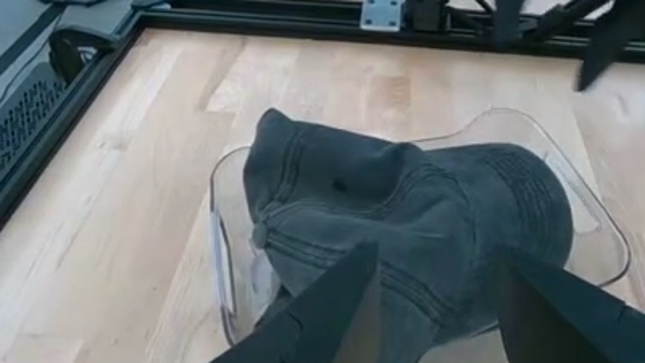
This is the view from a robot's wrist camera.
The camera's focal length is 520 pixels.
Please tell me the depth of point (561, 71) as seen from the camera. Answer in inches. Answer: about 24 inches
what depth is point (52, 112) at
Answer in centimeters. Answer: about 56 centimeters
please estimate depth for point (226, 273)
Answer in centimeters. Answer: about 44 centimeters
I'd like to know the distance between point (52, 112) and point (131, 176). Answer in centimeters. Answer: about 12 centimeters
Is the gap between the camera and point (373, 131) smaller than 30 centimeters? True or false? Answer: false
